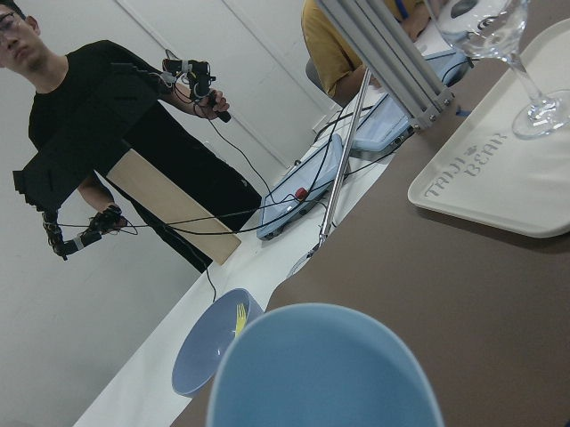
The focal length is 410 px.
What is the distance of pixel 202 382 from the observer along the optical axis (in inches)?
27.82

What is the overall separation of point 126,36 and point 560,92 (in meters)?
2.13

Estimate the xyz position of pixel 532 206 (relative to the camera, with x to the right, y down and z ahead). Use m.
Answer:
(0.221, -0.008, 0.370)

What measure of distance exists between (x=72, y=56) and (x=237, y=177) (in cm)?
68.7

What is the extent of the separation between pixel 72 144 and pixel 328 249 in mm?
748

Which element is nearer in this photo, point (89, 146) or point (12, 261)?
point (89, 146)

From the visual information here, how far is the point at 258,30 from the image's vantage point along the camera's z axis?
233.3 cm

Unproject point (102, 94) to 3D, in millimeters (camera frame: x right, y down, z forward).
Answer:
(-442, -294, 1003)

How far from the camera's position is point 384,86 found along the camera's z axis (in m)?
0.59

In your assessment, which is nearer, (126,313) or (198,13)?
(198,13)

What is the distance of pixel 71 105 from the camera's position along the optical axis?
135.4 cm

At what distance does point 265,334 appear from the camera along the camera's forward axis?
0.20 metres

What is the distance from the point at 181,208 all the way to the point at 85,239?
0.34 metres

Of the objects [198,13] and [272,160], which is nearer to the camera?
[198,13]

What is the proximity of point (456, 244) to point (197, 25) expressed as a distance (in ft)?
7.13

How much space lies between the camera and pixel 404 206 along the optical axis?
0.52 metres

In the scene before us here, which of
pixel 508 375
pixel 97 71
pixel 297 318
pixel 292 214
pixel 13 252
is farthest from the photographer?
pixel 13 252

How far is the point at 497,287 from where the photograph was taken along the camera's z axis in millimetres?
344

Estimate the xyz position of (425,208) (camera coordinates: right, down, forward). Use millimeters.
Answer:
(158, -8, 469)

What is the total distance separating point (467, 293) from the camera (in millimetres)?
363

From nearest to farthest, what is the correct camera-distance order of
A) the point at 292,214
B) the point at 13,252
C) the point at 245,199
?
the point at 292,214 < the point at 245,199 < the point at 13,252

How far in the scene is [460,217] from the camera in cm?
41.9

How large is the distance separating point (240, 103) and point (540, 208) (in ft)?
7.10
